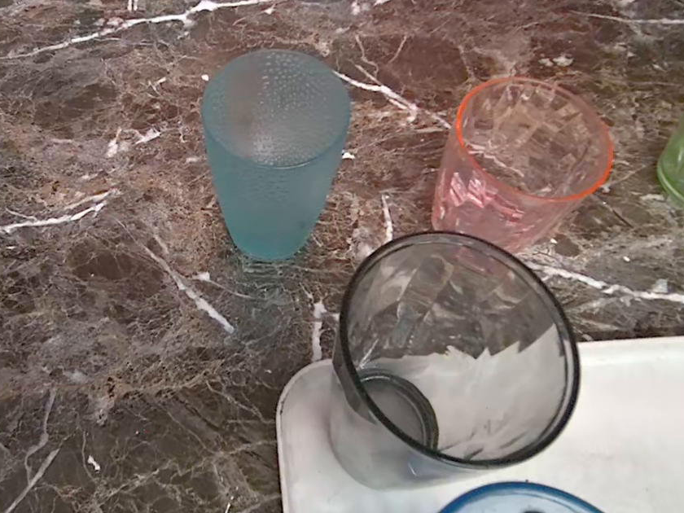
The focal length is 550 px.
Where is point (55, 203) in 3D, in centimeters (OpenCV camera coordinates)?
(-21.0, -3.6, 36.7)

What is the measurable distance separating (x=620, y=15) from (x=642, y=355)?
1.002 ft

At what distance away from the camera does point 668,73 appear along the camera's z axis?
0.51 meters

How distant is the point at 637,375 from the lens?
37.2cm

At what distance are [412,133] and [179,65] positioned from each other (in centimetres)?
20.0

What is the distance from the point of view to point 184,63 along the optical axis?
1.461 ft

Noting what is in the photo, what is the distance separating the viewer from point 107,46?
1.454 ft

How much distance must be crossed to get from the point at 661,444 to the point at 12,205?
1.423ft

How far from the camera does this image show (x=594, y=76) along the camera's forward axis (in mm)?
494

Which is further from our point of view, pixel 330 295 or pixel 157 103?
pixel 157 103

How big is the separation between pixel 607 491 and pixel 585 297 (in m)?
0.11

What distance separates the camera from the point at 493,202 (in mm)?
324

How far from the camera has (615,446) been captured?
13.77 inches

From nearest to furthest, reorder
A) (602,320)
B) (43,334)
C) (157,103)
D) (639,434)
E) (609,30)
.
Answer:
1. (43,334)
2. (639,434)
3. (602,320)
4. (157,103)
5. (609,30)

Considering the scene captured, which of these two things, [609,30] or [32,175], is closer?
[32,175]

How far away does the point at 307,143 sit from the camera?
27.8cm

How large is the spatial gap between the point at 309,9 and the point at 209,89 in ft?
0.81

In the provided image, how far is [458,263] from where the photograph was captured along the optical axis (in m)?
0.24

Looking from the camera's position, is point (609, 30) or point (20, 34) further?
point (609, 30)

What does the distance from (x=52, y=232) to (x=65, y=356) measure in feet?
0.29

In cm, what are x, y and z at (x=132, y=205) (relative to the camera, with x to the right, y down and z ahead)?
(-15.4, -3.5, 37.6)

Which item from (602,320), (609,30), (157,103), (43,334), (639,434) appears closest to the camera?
(43,334)

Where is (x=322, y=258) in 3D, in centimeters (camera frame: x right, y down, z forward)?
(-1.8, 0.0, 38.0)
